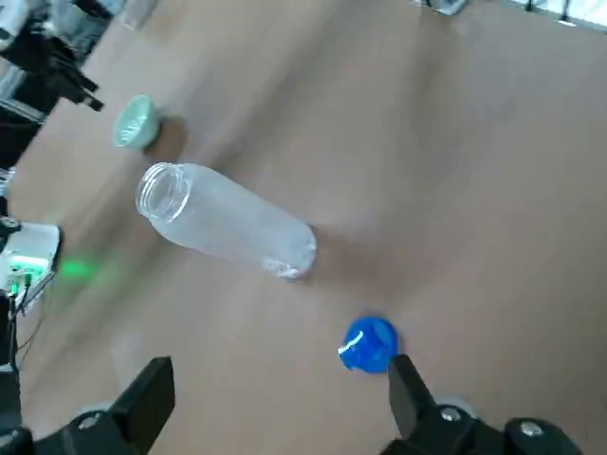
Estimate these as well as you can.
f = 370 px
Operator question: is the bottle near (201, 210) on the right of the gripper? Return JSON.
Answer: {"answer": false}
